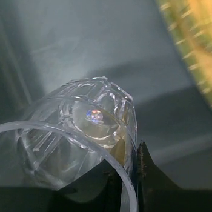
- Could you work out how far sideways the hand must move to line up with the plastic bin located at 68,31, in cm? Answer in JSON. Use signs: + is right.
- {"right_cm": -7.1}
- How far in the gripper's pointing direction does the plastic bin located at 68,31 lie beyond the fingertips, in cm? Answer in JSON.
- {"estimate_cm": 14.6}
